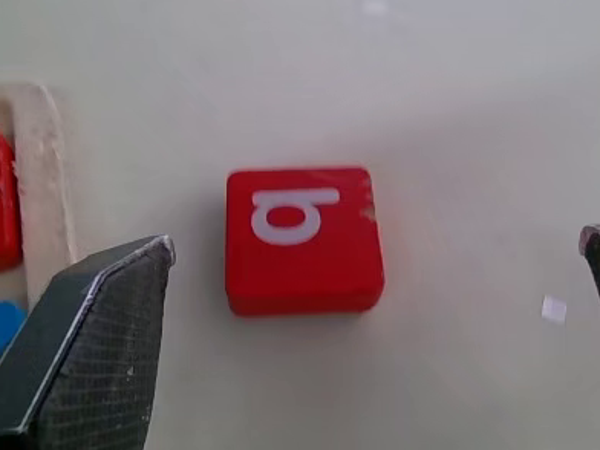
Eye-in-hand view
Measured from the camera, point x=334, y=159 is 15.6 centimetres away.
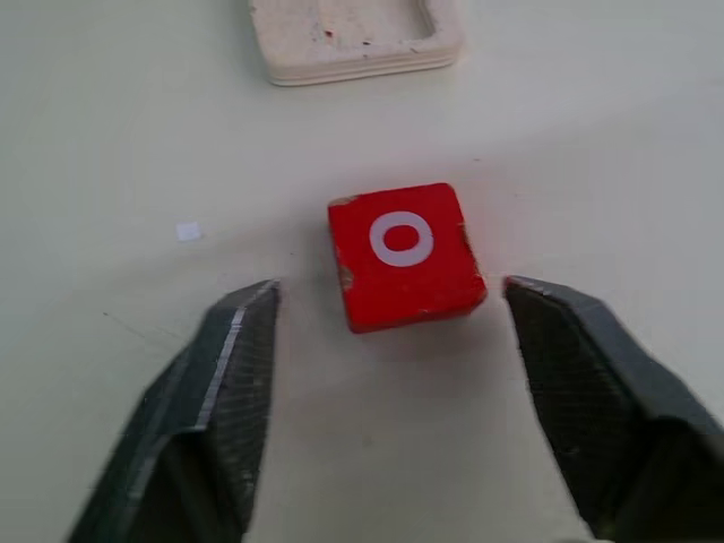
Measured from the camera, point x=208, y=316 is 7.9 centimetres away.
